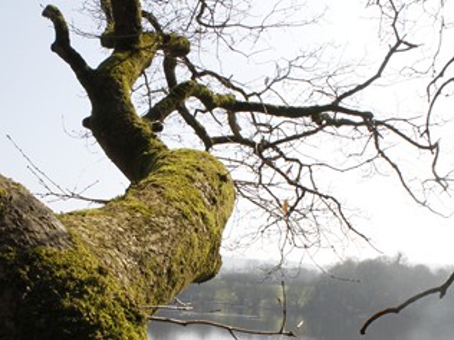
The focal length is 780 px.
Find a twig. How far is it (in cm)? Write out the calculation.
Pixel: (239, 329)
Opposite edges: (148, 319), (299, 324)
Size in pixels = √((299 − 148)² + (324 − 319)²) = 151 px
Actual size ≈ 45.0 cm
Depth = focal length × actual size / size in pixels = 780 × 45.0 / 151 = 232.5 cm
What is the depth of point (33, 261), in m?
2.014
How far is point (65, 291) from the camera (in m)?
1.994
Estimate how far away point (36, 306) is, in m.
1.957
